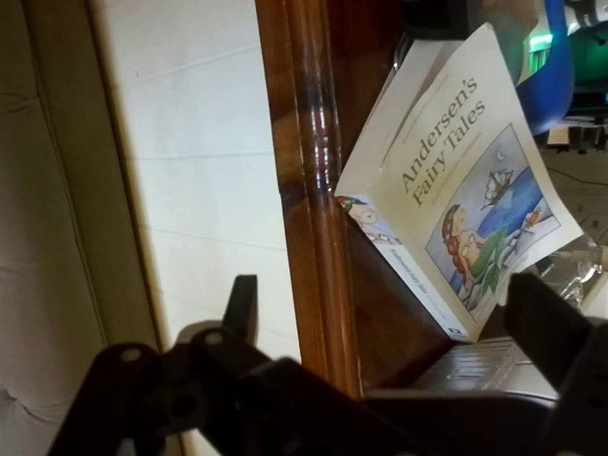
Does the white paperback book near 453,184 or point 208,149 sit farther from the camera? Point 208,149 is the more distant one.
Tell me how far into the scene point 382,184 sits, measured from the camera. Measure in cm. It's about 24.6 centimeters away.
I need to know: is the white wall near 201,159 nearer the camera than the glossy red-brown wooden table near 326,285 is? no
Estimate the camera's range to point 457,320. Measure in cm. That's 33.2 centimeters.
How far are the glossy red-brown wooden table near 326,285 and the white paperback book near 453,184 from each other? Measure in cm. Around 10.3 centimeters.
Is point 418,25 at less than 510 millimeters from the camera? yes
